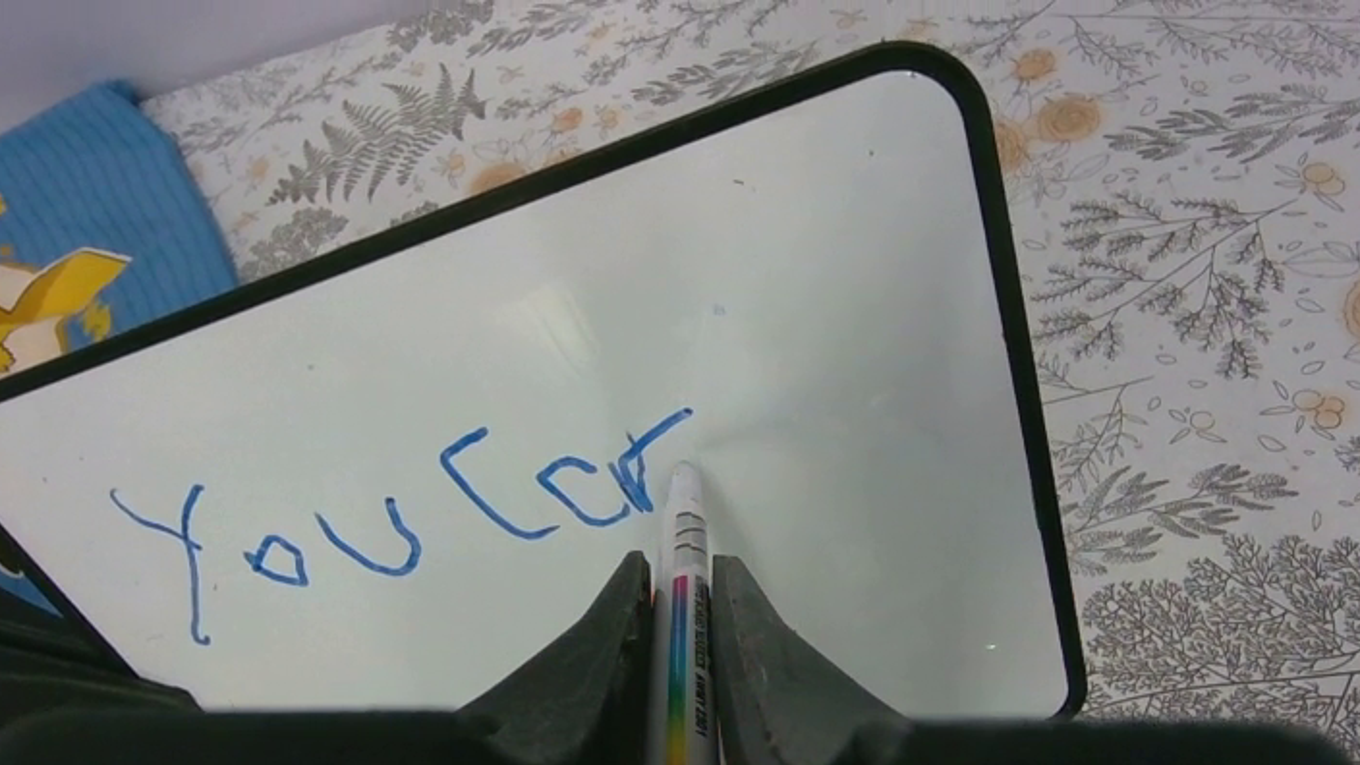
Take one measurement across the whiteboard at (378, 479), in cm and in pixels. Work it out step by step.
Real size ≈ 29.7 cm
Opposite edges: (14, 541), (1031, 370)
Size in pixels = √((1031 − 14)² + (541 − 370)²) = 1031 px
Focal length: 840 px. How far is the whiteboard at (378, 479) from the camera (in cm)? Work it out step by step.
Distance from the camera = focal length × real size / size in pixels = 840 × 29.7 / 1031 = 24.2 cm
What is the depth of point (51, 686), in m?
0.264
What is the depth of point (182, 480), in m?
0.237
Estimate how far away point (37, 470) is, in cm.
23.8
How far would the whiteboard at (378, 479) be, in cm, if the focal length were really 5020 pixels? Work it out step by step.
Distance from the camera = focal length × real size / size in pixels = 5020 × 29.7 / 1031 = 144.6 cm
